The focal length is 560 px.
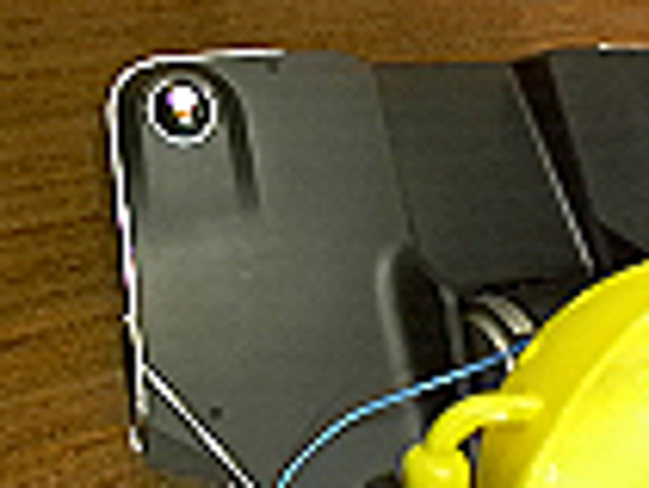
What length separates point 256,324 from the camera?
41.7 cm

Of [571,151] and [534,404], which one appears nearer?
[534,404]

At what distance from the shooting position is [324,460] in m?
0.395

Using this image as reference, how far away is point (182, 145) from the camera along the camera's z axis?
445 millimetres

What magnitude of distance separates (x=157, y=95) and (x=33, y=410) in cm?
43.0

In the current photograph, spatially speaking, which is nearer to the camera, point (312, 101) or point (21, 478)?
point (312, 101)

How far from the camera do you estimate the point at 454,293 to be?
41.3 cm

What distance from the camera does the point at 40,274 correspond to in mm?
655

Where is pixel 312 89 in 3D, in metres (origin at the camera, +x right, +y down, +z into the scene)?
(-0.010, -0.132, 0.484)

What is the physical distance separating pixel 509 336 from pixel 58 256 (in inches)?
20.83

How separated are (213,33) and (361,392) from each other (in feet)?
1.769

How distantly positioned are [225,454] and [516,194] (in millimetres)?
357

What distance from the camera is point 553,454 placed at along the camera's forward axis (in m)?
0.137

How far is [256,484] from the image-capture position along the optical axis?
382 mm

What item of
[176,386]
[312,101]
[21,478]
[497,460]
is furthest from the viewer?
[21,478]

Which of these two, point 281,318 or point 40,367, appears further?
point 40,367

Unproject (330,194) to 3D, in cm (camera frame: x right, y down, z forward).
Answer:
(0.5, -4.0, 45.9)

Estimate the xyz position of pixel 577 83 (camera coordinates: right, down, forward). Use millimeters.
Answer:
(257, -163, 564)

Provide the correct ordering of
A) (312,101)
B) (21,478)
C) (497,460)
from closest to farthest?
1. (497,460)
2. (312,101)
3. (21,478)

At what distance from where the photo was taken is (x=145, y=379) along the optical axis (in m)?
0.392

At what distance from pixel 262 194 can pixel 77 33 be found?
1.383 ft

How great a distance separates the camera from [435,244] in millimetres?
499

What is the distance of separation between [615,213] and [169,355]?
424mm
